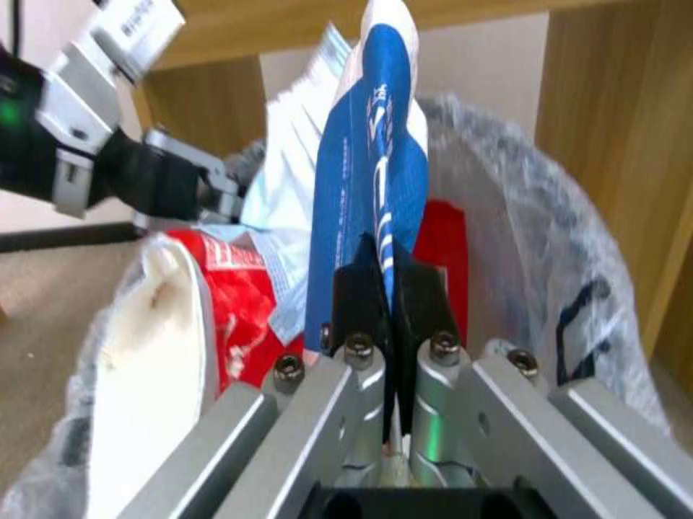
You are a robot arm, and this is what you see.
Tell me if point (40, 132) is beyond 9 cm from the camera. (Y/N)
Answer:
Y.
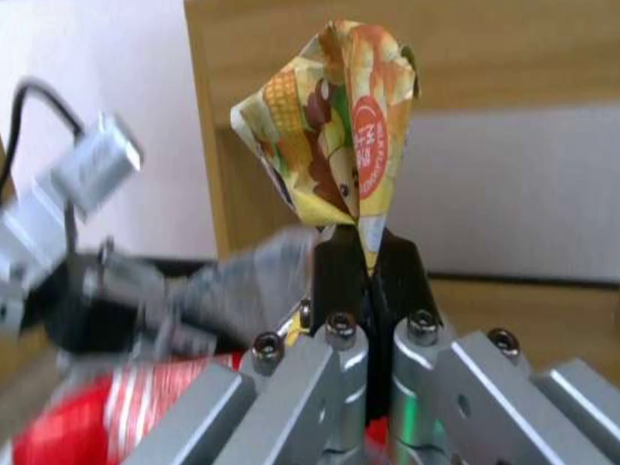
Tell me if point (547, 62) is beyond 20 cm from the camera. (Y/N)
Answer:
Y.
